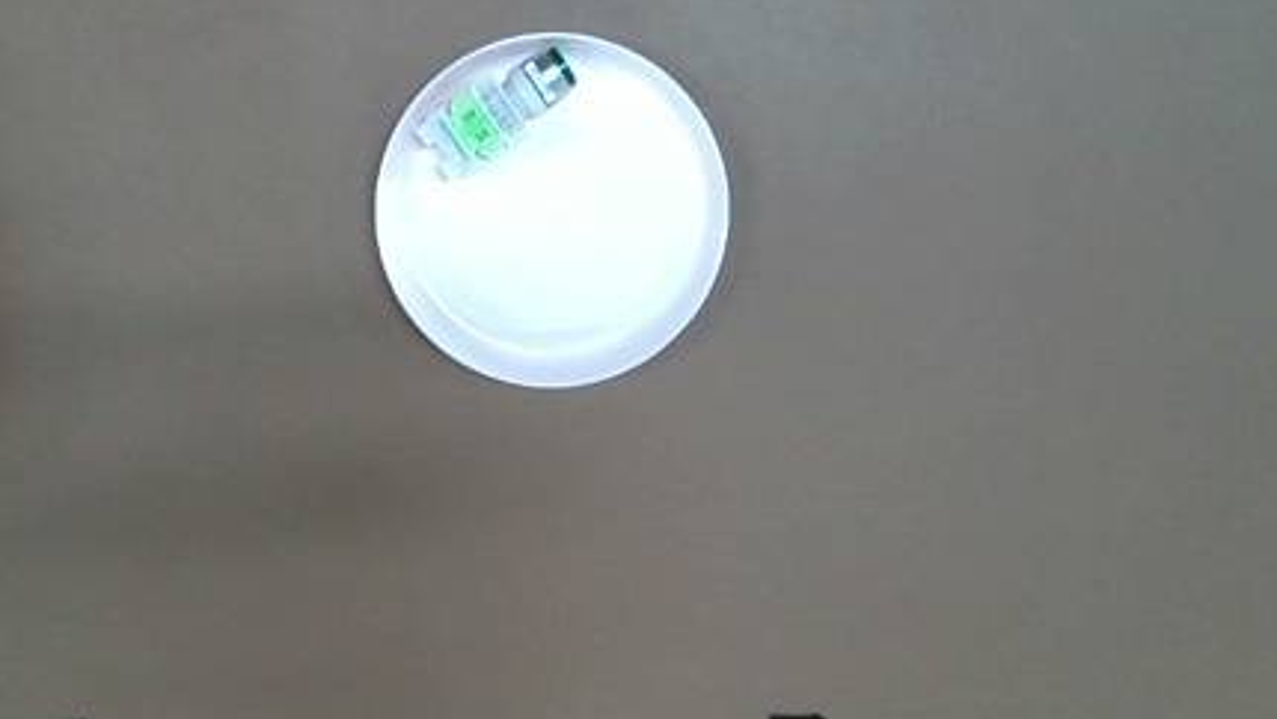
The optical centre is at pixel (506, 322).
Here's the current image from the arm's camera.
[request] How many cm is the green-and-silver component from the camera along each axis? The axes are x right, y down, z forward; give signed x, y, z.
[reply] (-0.3, -10.7, 58.1)
